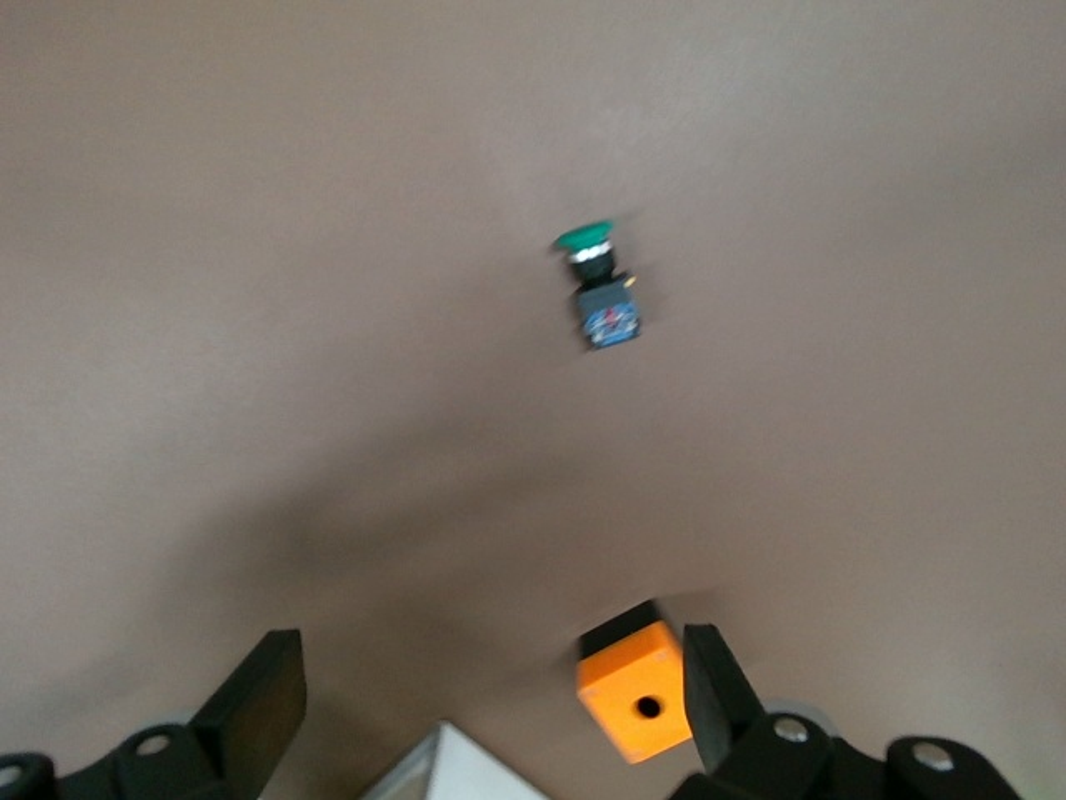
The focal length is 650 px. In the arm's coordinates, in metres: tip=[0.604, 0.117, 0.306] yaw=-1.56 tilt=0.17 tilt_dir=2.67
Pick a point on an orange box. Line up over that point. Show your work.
Orange box: pixel (630, 667)
Spot straight below the gripper: (552, 369)
Offset right in the image: about 0.059 m
Offset up in the image: about -0.205 m
Image right, in the arm's axes = (cos(yaw), sin(yaw)) = (cos(-1.56), sin(-1.56)) = (0.011, -1.000)
Image up, in the arm's axes = (-sin(yaw), cos(yaw)) = (1.000, 0.011)
Move = offset right * image right + offset up * image up = 0.059 * (0.011, -1.000) + (-0.205) * (1.000, 0.011) = (-0.204, -0.061) m
Target = tip + move = (0.604, 0.117) + (-0.204, -0.061) = (0.400, 0.056) m
Length of the move = sqrt((-0.204)^2 + (-0.061)^2) = 0.213 m
Lined up to begin with (within 0.02 m)? 0.213 >= 0.02, so no
